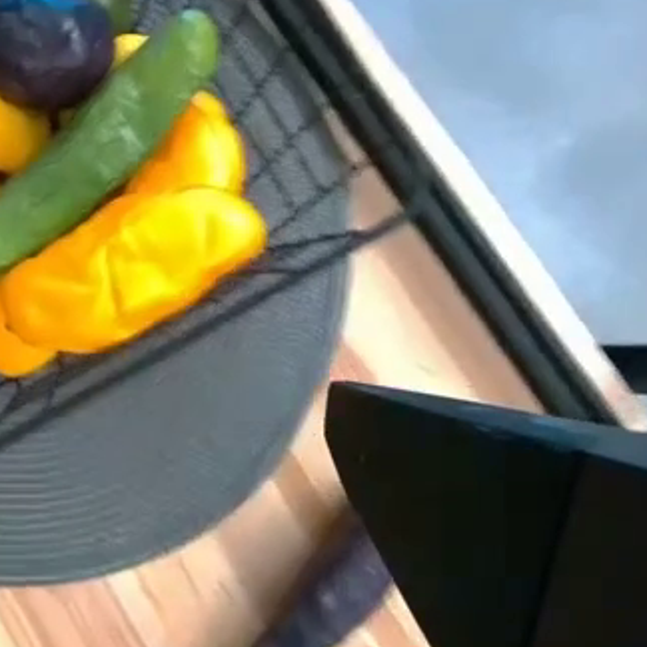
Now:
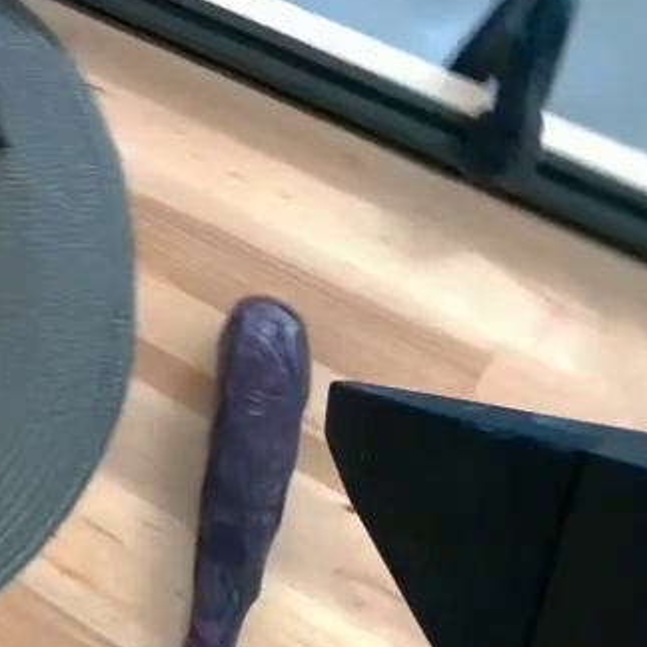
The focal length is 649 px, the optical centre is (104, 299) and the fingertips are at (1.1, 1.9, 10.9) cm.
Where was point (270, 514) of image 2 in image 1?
[334, 639]
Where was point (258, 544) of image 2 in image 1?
out of view
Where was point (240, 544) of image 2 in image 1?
[302, 646]
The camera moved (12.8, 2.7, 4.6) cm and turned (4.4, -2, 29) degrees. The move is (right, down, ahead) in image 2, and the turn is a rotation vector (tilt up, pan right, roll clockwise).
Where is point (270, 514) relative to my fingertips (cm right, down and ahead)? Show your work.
Match in image 1: (334, 639)
Lens distortion: small
Corrected for the turn = (334, 639) rotated by (-4.4, 2, -29) degrees = (525, 538)
Shift in x = 525 - 270 = 255 px
Pixels from centre = 525 - 104 = 421 px
Depth = (focal length · move right - pixels from centre · move ahead) / shift = (649 · 12.8 - 421 · 4.6) / 255 = (8307.2 - 1936.6) / 255 = 6370.6 / 255 = 25.0 cm
Right of the camera = (x - centre x) · depth / focal length = (270 - 104) · 25.0 / 649 = 6.4 cm
Down from the camera = (y - centre y) · depth / focal length = (514 - 299) · 25.0 / 649 = 8.3 cm
From the fingertips = (right, down, depth) - fingertips = (6.4, 8.3, 25.0) - (1.1, 1.9, 10.9) = (5.3, 6.4, 14.1) cm
If I closed now, would that point be between the fingertips? no
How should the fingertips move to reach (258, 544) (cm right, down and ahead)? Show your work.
Match in image 1: out of view, so can't triangulate
Depth by eye ≈ 24.6 cm
Right of the camera = (x - centre x) · depth / focal length = (258 - 104) · 24.6 / 649 = 5.8 cm
Down from the camera = (y - centre y) · depth / focal length = (544 - 299) · 24.6 / 649 = 9.3 cm
From the fingertips = (right, down, depth) - fingertips = (5.8, 9.3, 24.6) - (1.1, 1.9, 10.9) = (4.7, 7.4, 13.7) cm
If I closed now, would that point be between the fingertips? no
